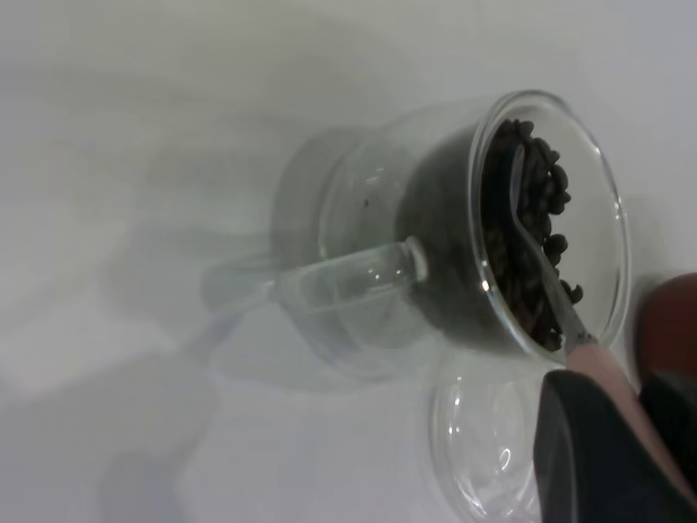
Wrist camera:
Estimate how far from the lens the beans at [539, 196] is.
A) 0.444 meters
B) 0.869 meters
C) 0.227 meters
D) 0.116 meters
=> C
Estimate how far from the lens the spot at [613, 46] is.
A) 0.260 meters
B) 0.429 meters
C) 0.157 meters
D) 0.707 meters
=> B
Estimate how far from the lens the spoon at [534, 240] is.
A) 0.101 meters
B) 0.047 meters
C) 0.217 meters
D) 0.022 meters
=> C
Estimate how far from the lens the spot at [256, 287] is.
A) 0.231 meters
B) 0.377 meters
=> A
